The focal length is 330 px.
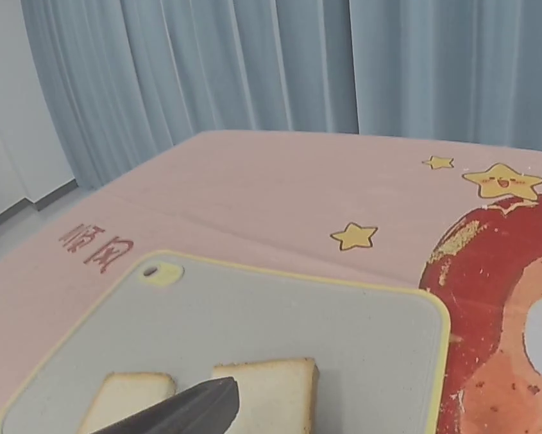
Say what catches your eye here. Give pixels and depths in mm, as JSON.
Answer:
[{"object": "board", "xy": [360, 334], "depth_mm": 174}]

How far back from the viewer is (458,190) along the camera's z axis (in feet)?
0.903

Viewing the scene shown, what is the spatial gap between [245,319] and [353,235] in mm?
106

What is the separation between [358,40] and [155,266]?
0.780 m

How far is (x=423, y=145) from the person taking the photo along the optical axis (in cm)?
38.2

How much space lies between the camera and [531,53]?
556mm

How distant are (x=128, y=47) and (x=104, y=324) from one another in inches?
67.03

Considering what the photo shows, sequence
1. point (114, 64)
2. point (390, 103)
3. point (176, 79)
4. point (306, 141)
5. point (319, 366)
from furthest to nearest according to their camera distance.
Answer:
point (114, 64) → point (176, 79) → point (390, 103) → point (306, 141) → point (319, 366)

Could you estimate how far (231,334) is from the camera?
0.665 feet

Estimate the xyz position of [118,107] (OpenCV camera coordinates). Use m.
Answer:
(-0.893, -0.603, 1.911)

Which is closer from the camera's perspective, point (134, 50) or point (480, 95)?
point (480, 95)

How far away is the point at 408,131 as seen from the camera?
0.882 metres

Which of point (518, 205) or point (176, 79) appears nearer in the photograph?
point (518, 205)

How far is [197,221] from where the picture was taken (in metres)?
0.342

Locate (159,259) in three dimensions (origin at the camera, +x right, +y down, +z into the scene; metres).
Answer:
(-0.097, 0.035, 0.298)

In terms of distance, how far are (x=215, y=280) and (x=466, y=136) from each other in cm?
83.8

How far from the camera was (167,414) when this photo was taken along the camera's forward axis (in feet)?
0.255

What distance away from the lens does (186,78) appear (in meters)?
1.423
